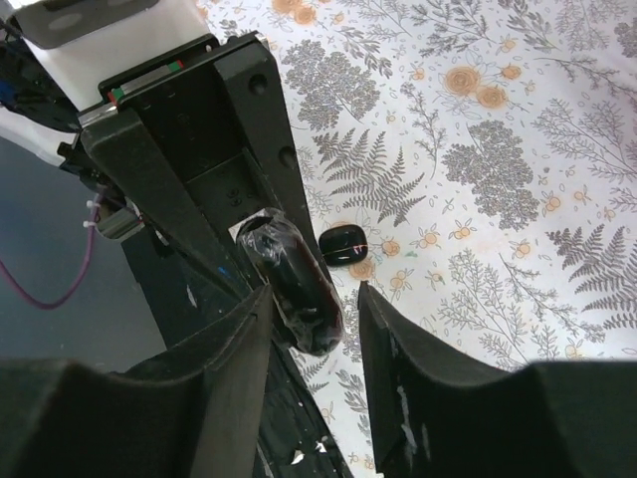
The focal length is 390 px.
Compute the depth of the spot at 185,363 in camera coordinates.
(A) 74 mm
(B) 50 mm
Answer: (A)
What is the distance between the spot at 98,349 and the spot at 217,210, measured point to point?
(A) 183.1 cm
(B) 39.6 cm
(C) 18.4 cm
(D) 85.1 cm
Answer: (B)
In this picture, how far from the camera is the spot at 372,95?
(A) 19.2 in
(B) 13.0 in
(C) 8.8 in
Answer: (A)
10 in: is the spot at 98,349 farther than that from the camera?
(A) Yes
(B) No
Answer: (A)
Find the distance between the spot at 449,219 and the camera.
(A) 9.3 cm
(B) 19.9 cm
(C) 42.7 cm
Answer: (C)
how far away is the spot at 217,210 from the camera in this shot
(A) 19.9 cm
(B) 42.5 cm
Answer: (A)
